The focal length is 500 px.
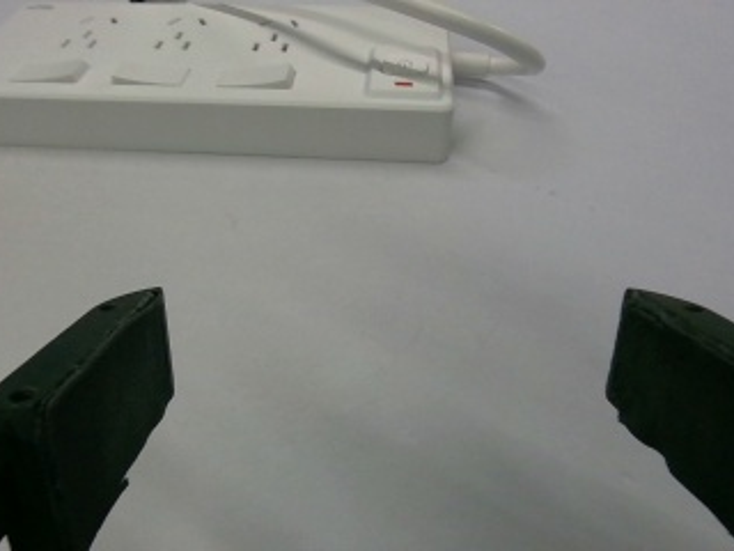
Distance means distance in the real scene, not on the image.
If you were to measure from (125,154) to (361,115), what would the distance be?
100 mm

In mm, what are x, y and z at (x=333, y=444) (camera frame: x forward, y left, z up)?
(126, 9, -43)

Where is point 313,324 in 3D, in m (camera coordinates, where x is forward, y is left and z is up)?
(0.150, 0.016, -0.015)

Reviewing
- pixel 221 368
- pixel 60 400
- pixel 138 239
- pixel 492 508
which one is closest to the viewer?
pixel 60 400

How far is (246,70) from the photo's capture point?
0.20m

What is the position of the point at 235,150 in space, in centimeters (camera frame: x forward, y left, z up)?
(20.1, 5.4, 5.1)

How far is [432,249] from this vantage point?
170 mm

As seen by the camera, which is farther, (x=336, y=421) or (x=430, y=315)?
(x=430, y=315)

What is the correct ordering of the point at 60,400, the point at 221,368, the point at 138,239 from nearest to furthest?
the point at 60,400, the point at 221,368, the point at 138,239

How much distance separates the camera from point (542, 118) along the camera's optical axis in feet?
0.72

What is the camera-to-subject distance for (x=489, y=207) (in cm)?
18.3

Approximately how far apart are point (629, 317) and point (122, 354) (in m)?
0.08

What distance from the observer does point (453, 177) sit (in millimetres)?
194

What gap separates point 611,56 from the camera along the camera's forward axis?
0.839 feet

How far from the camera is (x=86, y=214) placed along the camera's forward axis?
0.18 m

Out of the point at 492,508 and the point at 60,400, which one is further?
the point at 492,508

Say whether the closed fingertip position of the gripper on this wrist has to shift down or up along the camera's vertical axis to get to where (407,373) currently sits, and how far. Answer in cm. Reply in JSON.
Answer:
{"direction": "down", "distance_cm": 2.1}

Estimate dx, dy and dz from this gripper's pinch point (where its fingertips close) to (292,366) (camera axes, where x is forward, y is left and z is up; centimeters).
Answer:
(2.8, 2.5, -1.9)

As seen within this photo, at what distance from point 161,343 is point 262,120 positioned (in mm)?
127

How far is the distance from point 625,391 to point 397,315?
72 millimetres

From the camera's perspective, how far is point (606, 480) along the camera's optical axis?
0.12 meters

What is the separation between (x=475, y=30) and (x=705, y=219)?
106mm

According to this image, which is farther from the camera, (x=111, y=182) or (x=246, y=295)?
(x=111, y=182)

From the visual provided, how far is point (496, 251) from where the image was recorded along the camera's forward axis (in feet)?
0.56

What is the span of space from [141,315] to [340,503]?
6.8cm

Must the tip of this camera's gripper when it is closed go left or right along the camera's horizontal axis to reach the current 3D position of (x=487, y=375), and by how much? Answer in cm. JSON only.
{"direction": "right", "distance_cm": 3.0}

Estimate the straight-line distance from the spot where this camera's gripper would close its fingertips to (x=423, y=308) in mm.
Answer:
44
